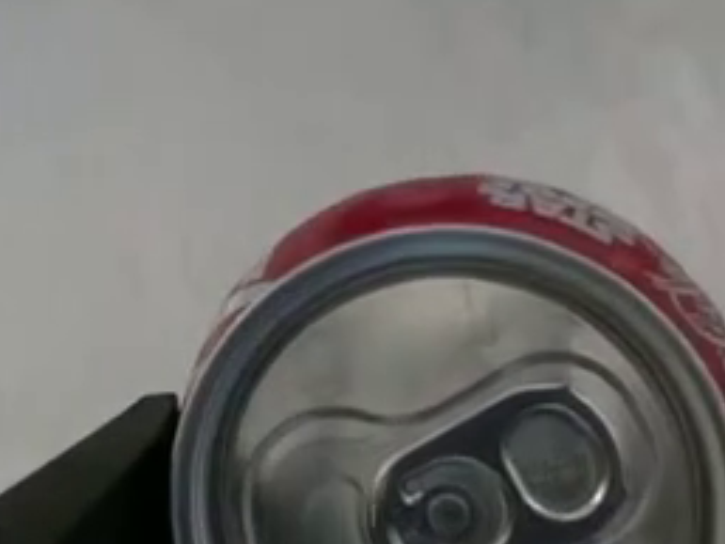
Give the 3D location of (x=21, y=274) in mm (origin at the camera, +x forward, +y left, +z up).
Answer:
(294, 108, -1)

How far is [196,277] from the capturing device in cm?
27.4

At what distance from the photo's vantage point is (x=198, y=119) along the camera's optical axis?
283 mm

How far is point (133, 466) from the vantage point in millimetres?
84

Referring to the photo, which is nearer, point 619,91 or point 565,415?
point 565,415

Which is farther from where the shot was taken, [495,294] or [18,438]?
[18,438]

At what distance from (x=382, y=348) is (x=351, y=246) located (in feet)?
0.035

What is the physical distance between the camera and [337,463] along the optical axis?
91mm

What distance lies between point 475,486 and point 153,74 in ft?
0.756

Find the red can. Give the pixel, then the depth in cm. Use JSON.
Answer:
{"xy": [469, 483], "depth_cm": 9.0}

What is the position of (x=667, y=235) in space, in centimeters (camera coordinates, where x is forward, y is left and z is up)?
(23.4, -7.9, 0.9)

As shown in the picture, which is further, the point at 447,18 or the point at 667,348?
the point at 447,18

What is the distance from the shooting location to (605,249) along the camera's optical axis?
0.090 meters

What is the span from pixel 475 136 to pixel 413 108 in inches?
0.80

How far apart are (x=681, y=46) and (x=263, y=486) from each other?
19.6 centimetres

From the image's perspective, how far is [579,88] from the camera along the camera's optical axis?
0.248 m

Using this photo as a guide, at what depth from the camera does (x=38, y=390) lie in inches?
11.19

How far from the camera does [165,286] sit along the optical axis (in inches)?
10.89
